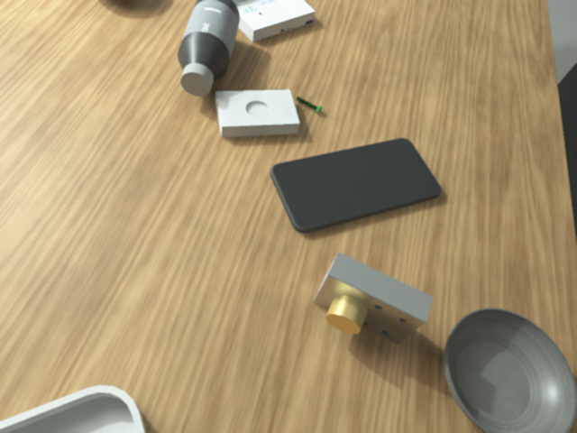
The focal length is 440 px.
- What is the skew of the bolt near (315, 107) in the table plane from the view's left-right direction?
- 30°
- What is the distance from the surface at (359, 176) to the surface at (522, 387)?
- 8.8 in
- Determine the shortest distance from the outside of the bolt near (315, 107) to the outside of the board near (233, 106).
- 0.3 in
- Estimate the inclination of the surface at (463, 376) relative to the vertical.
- 90°
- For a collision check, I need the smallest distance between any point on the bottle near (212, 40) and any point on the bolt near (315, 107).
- 3.1 in
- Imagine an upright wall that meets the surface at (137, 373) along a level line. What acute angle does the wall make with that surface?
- 90°
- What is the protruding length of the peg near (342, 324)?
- 0.6 in
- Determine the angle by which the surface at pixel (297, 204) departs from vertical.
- 90°
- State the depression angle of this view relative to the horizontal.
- 57°
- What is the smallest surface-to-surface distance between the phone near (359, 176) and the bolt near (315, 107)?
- 2.2 in
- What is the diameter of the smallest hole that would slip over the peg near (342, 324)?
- 1.1 in
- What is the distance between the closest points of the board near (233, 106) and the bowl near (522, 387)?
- 9.2 in
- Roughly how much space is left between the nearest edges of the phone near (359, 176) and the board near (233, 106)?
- 1.4 in
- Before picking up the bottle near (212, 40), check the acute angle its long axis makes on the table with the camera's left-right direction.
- 85°
